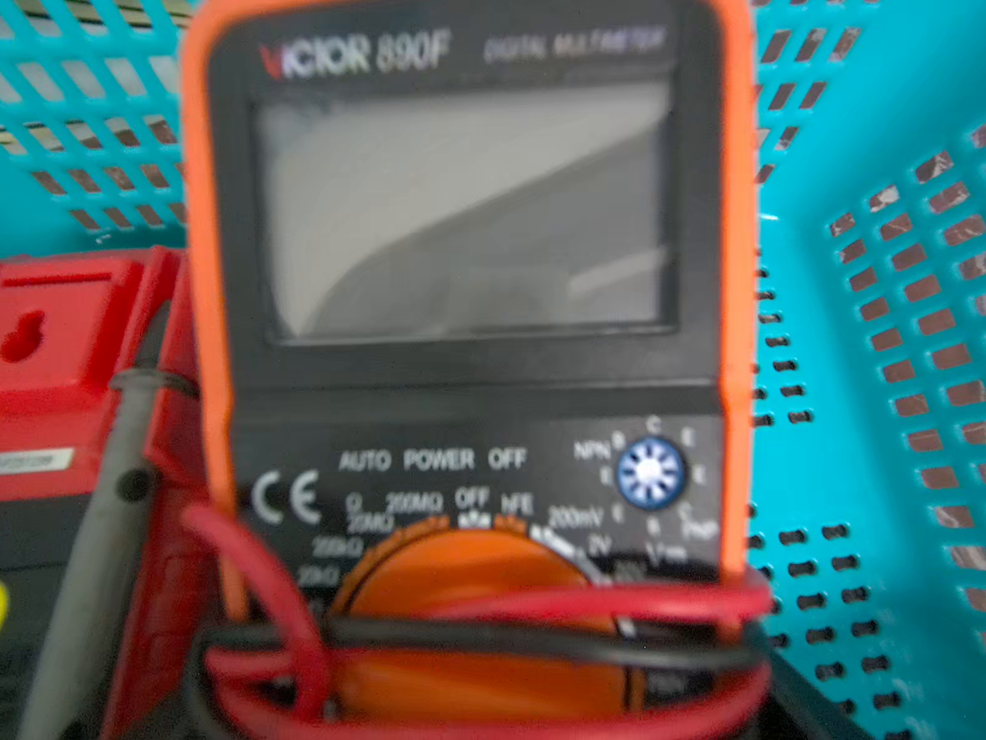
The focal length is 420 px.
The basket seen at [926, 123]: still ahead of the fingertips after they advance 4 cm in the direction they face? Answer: Yes.
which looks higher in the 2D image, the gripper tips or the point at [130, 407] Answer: The point at [130, 407].
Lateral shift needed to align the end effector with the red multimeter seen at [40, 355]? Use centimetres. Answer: Left: 10.1 cm.
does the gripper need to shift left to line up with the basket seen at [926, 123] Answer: No.
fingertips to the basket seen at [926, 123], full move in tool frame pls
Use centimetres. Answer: Right: 13.5 cm, up: 9.2 cm, forward: 8.3 cm.
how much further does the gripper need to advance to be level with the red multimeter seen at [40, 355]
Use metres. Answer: 0.023 m.
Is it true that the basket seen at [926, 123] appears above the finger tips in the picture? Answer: Yes.
